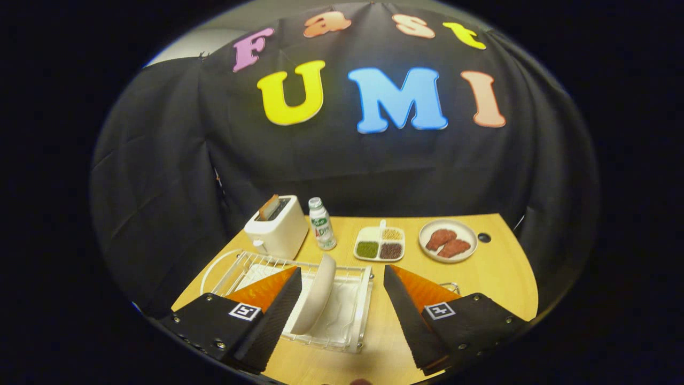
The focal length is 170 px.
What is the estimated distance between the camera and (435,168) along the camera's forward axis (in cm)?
61.4

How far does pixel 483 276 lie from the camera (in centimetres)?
32.7

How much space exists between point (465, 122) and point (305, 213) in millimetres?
826

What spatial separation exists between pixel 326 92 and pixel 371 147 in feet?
0.993

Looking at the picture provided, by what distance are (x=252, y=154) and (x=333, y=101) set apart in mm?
446

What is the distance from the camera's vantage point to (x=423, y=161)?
609 mm

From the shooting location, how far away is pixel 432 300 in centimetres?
7.9

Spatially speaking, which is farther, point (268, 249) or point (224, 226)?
point (224, 226)

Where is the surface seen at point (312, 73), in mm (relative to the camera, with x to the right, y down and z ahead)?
(-130, -552, 490)

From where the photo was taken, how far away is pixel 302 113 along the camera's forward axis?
0.582 m

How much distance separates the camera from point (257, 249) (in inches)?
17.01

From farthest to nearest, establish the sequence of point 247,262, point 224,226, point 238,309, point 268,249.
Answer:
point 224,226, point 247,262, point 268,249, point 238,309

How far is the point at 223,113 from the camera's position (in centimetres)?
58.8

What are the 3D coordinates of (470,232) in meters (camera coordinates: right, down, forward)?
(0.418, 0.129, 0.477)

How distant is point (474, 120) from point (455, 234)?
50.3 cm

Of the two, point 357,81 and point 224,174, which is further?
point 224,174

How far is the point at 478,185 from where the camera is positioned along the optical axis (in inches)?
23.64

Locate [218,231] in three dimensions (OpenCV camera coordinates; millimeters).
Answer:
(-745, 214, 799)

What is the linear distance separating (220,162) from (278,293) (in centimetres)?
94.0

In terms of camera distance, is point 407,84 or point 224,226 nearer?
point 407,84

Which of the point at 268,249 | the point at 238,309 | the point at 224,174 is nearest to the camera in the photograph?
the point at 238,309

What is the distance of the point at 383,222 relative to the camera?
0.625 meters

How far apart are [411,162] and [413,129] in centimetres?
14.6
